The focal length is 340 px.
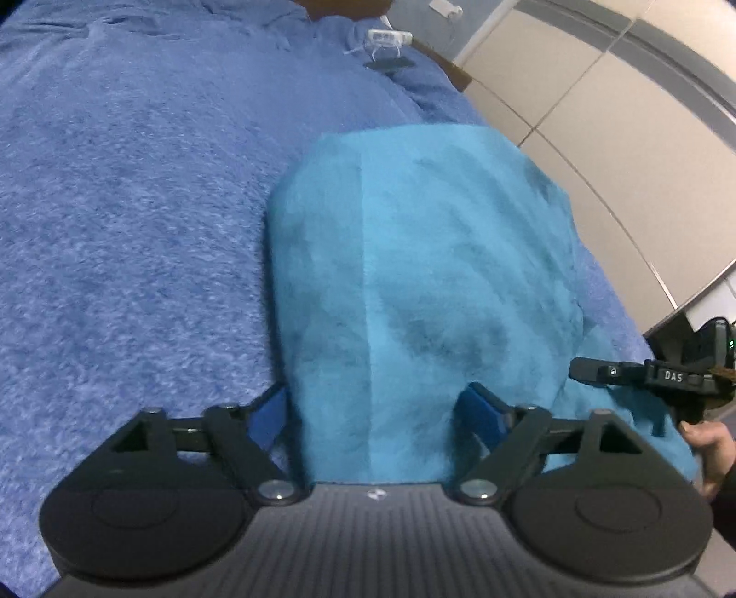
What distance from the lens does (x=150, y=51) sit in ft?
1.15

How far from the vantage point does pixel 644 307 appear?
883 mm

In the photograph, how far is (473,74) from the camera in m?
1.56

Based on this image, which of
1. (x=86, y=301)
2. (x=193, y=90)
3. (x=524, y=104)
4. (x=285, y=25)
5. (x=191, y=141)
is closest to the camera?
(x=86, y=301)

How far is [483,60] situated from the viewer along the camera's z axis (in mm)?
1484

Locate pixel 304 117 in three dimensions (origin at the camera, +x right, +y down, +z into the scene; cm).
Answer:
(-9.2, -24.7, 40.0)

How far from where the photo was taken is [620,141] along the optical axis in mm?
919

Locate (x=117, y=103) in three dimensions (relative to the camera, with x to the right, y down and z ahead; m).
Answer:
(-0.270, -0.210, 0.233)

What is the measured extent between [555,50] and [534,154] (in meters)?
0.60

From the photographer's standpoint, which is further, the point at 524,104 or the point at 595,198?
the point at 524,104

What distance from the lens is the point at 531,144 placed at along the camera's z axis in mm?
1260

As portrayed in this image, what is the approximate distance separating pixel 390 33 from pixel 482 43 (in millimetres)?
877

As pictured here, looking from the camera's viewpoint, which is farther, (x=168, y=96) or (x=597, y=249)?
(x=597, y=249)

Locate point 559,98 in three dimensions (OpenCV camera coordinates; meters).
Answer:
(0.806, -0.889, 1.120)

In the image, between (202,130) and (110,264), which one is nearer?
(110,264)

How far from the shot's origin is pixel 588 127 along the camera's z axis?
3.368 ft

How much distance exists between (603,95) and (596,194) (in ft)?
1.49

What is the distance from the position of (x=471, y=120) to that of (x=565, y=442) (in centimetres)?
84.5

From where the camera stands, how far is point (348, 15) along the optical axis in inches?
48.48

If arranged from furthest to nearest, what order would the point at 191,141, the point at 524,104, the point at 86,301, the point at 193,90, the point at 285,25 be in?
the point at 524,104 → the point at 285,25 → the point at 193,90 → the point at 191,141 → the point at 86,301

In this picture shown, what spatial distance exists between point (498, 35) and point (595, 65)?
27.54 inches

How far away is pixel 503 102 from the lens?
1385mm

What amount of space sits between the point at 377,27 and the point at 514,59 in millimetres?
758
